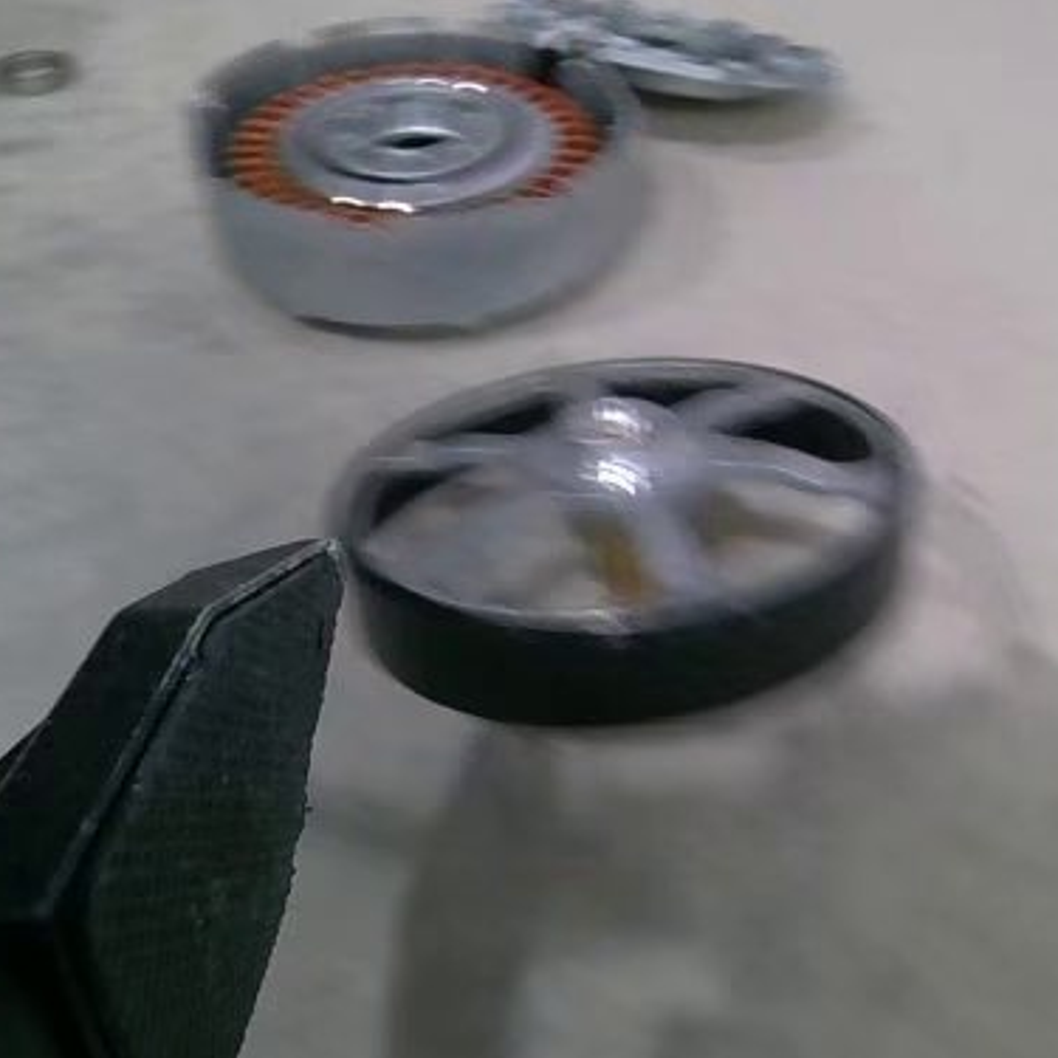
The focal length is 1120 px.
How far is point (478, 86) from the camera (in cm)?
25.6
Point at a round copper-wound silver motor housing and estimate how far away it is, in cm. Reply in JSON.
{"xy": [410, 173], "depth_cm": 22.7}
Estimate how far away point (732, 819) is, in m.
0.140
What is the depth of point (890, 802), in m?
0.141
